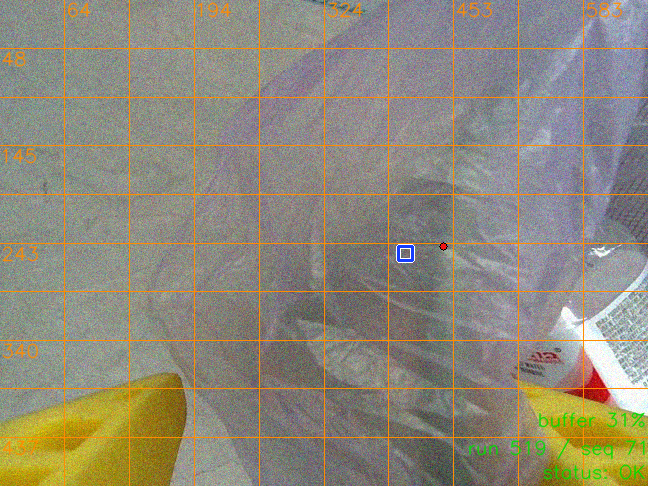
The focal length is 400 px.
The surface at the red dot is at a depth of 6.3 cm.
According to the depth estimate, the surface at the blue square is 6.4 cm from the camera.
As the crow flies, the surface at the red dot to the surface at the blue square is 0.6 cm.
